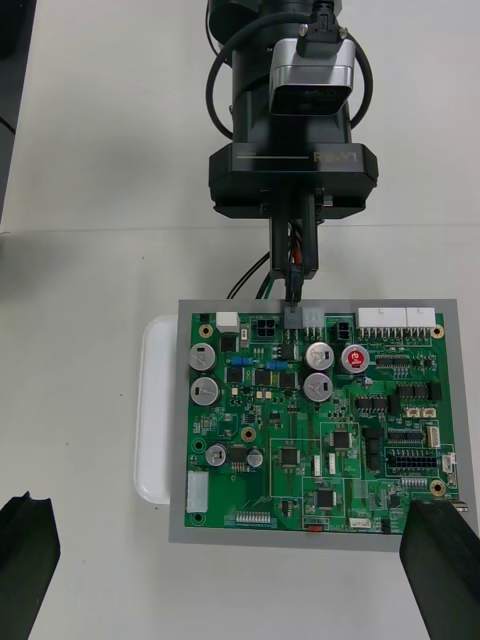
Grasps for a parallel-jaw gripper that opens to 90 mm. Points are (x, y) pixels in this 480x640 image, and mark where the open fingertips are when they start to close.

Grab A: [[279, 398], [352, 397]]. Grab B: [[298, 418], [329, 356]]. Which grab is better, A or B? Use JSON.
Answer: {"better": "A", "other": "blocked"}

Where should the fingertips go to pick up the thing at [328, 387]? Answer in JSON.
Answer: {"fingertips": [[270, 372], [359, 406]]}

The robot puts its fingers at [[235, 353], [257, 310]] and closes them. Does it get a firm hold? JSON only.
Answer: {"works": false, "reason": "slips"}

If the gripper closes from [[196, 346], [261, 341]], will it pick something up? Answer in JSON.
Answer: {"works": false, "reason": "blocked"}

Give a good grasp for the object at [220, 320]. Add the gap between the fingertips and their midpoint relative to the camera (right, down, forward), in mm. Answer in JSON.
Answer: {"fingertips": [[224, 351], [244, 303]], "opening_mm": 35, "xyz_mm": [0, 4, 263]}

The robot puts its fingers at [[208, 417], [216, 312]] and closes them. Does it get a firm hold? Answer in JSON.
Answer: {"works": false, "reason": "blocked"}

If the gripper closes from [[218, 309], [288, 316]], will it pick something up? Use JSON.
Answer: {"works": false, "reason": "misses"}

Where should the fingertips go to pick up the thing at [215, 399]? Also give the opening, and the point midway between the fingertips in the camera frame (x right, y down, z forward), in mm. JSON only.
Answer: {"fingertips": [[177, 376], [235, 372]], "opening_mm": 39, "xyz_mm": [-19, 35, 261]}

